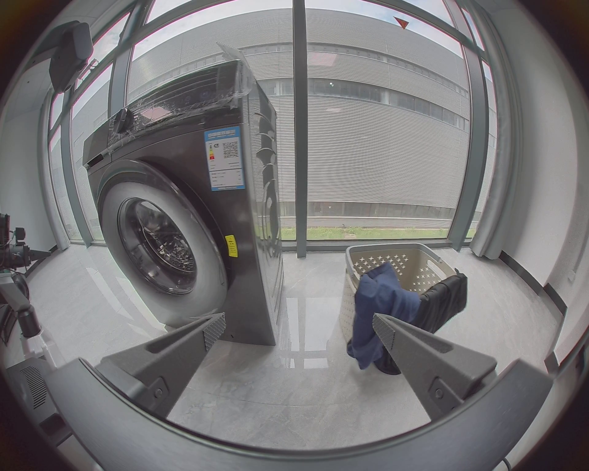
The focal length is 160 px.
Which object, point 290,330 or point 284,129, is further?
point 284,129

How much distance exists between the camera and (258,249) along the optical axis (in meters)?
0.339

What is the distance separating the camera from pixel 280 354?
1.730 ft

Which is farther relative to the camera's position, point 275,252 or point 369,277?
point 275,252

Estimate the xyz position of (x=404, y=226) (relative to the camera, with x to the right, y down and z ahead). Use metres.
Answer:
(0.917, -0.070, 1.179)

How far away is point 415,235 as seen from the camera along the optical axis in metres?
1.214

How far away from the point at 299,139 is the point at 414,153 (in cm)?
85.6

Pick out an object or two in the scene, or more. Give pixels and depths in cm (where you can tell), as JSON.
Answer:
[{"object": "black garment", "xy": [444, 301]}, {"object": "laundry basket", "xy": [411, 263], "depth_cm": 59.8}, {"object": "blue garment", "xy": [377, 307], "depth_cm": 33.2}]

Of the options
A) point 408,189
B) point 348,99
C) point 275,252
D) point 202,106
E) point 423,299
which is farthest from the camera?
point 408,189

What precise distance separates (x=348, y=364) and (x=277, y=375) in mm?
264

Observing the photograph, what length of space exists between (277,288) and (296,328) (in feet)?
0.702

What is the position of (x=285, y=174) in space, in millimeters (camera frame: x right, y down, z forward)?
(-61, -382, 973)

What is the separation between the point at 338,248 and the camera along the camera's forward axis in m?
1.165

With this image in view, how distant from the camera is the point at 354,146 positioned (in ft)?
3.027

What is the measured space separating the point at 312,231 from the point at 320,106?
0.853 metres

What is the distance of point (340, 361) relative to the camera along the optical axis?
0.491 metres

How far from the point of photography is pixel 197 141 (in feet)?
0.755

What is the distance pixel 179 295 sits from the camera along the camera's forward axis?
15.66 inches
